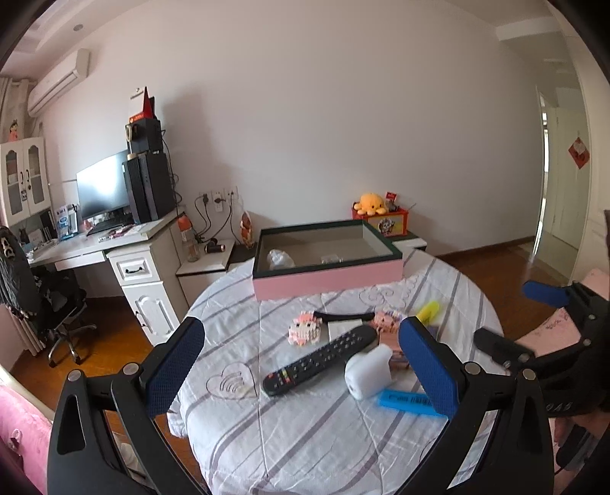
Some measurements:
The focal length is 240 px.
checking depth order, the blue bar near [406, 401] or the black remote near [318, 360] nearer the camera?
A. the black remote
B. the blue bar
B. the blue bar
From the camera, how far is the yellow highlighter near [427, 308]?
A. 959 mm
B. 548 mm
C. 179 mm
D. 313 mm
D. 313 mm
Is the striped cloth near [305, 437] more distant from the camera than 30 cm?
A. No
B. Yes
A. No
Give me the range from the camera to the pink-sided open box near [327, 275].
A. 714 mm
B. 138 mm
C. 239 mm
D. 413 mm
D. 413 mm
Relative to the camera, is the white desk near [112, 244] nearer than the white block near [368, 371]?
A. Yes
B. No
B. No
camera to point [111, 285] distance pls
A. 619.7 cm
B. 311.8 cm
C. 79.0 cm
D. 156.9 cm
D. 156.9 cm
